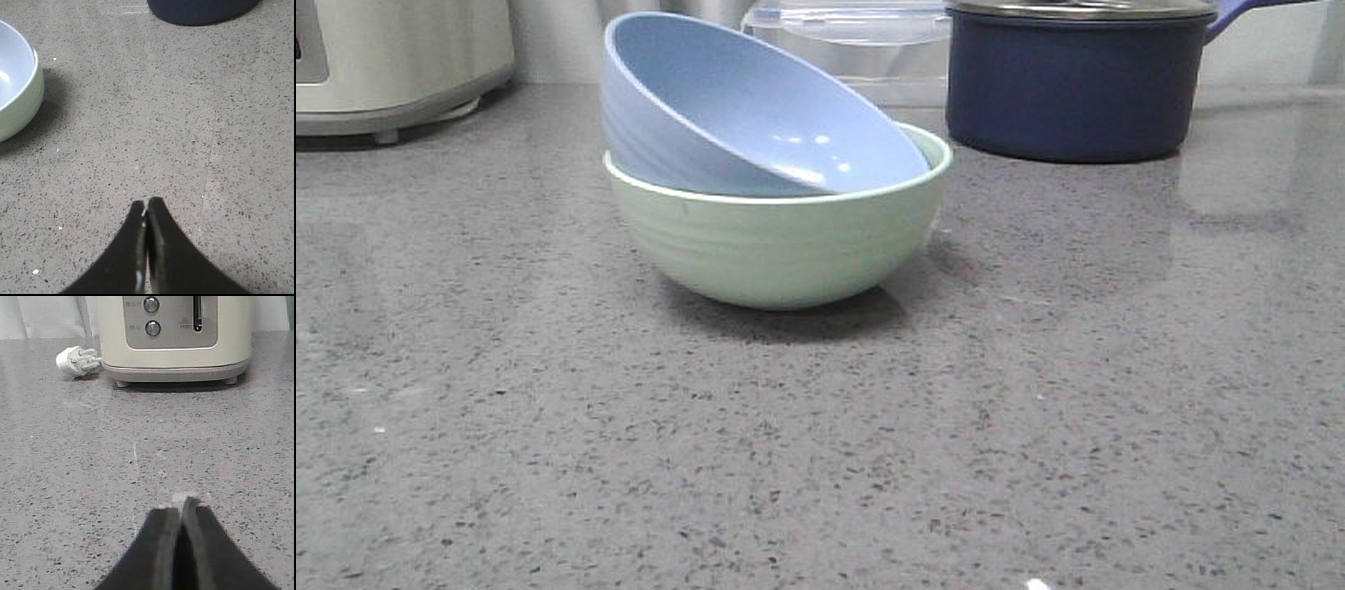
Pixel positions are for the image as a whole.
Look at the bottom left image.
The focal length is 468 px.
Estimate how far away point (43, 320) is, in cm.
68.5
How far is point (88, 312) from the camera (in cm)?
67.4
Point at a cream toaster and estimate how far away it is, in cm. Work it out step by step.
Position in the image: (175, 297)
Endpoints: (97, 304), (251, 304)
Size in pixels = 251 - 97 = 154 px
Real size ≈ 14.0 cm
Depth = focal length * real size / size in pixels = 468 * 14.0 / 154 = 42.5 cm
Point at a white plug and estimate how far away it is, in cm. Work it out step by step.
Position in the image: (75, 363)
Endpoints: (75, 346), (81, 378)
Size in pixels = sqrt((81 - 75)^2 + (378 - 346)^2) = 33 px
Real size ≈ 3.4 cm
Depth = focal length * real size / size in pixels = 468 * 3.4 / 33 = 48.2 cm
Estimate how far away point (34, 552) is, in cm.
24.3
